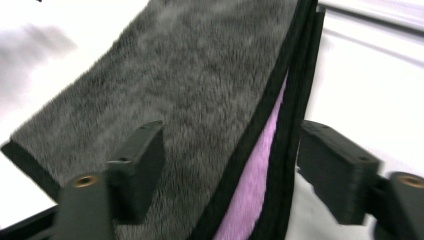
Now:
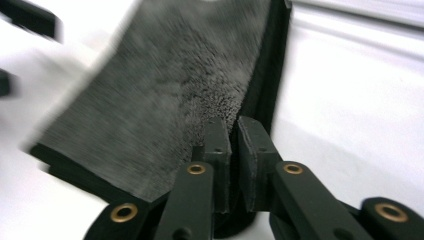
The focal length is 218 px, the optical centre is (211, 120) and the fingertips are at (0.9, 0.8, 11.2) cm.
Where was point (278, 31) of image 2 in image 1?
[306, 39]
